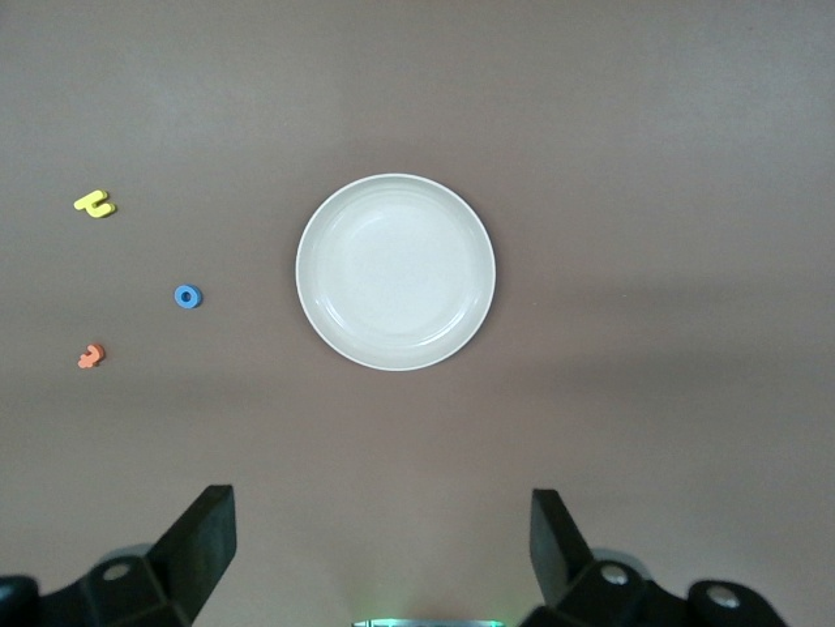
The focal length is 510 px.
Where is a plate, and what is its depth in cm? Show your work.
Position in the image: (395, 261)
Edge pixels: (296, 272), (495, 272)
Size in the image = 495 - 296 = 199 px
Physical size: about 19.7 cm
Distance from the camera = focal length * physical size / size in the image = 510 * 19.7 / 199 = 50.5 cm
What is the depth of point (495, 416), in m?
0.564
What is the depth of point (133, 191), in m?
0.512
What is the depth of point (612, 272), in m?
0.518
